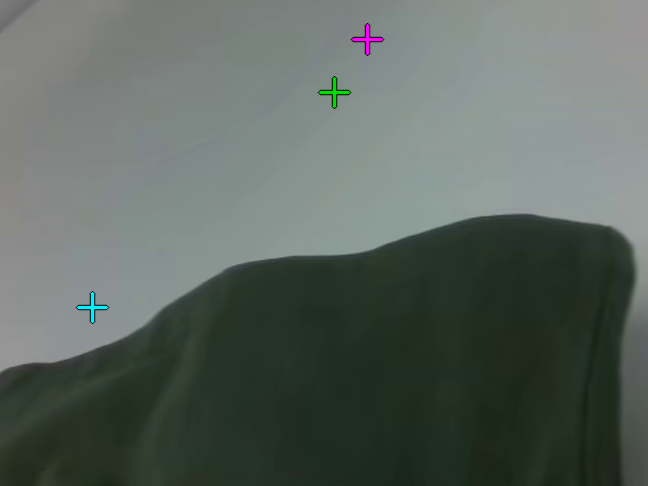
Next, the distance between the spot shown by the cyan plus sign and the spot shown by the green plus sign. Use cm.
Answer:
19.1 centimeters.
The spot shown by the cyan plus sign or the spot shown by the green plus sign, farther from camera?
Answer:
The spot shown by the green plus sign.
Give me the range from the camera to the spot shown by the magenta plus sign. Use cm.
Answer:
53.9 centimeters.
